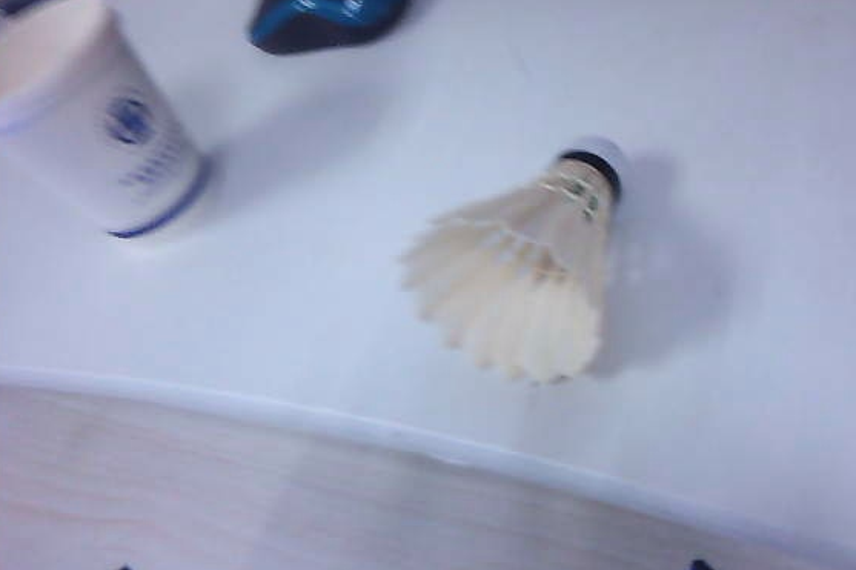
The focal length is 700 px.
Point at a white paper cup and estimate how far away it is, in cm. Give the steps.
Pixel: (77, 112)
Edge pixels: (13, 19), (142, 232)
Span in the image = sqrt((142 - 13)^2 + (232 - 19)^2) = 249 px
Real span: about 10.1 cm
Distance from the camera = focal length * real span / span in the image = 700 * 10.1 / 249 = 28.4 cm
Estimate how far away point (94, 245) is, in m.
0.360
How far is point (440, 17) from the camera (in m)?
0.382
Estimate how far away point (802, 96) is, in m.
0.261
